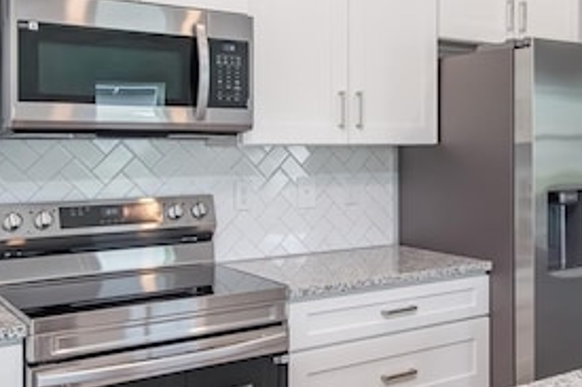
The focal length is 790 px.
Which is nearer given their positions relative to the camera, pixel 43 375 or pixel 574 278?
pixel 43 375

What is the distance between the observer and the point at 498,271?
2.70 meters

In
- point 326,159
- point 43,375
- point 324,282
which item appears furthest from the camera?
point 326,159

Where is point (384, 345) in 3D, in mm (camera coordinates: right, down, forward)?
(306, 487, 2562)

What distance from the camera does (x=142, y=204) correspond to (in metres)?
2.67

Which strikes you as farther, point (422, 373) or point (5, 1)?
point (422, 373)

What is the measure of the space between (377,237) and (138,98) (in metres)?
1.29

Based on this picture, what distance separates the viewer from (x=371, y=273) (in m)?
2.58

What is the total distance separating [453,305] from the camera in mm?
2691

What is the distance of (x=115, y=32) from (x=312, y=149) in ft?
3.37

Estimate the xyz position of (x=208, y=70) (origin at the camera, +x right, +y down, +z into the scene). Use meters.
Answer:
(-0.24, -0.37, 2.36)

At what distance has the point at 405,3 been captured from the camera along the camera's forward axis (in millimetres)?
2902

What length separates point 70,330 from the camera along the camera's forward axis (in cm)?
201

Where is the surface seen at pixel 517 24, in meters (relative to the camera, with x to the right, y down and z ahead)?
(0.95, -0.71, 3.16)

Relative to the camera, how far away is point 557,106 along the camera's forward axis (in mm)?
2591

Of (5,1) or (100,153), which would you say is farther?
(100,153)

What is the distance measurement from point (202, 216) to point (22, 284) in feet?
1.97

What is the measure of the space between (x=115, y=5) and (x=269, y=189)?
0.97 m

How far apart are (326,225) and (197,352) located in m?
1.04

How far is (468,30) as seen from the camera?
3.05 meters

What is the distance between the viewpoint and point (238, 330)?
2253 mm

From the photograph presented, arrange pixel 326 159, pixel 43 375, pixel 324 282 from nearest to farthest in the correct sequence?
pixel 43 375 → pixel 324 282 → pixel 326 159

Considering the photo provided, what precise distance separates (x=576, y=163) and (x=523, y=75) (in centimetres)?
38
